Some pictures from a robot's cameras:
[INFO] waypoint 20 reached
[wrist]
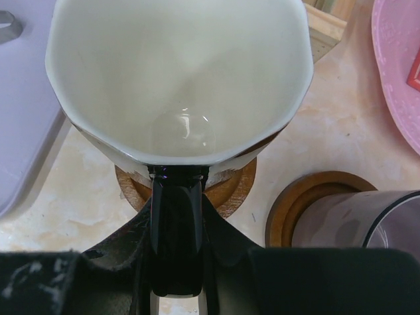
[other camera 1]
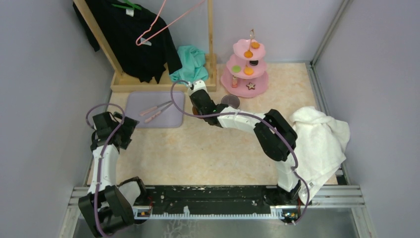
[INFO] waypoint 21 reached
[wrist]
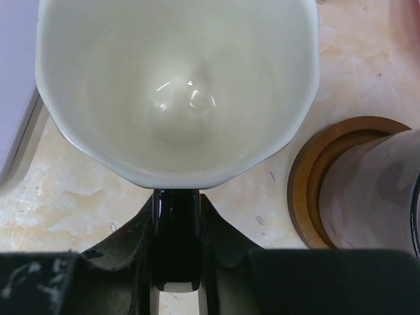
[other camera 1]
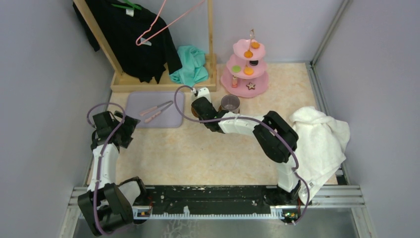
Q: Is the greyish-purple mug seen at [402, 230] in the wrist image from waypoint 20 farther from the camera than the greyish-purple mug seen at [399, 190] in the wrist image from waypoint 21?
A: yes
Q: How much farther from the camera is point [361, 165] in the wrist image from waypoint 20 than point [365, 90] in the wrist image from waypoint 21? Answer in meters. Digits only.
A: 0.039
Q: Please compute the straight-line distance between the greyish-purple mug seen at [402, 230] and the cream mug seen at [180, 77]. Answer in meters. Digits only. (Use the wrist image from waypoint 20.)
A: 0.190
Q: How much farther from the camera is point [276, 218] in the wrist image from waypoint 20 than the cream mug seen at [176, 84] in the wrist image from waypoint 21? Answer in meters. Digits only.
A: 0.078
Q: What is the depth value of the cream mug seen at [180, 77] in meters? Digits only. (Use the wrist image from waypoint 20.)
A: 0.156
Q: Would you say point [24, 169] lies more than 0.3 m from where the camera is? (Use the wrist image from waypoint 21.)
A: no
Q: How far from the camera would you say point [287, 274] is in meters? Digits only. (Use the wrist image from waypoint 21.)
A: 0.033
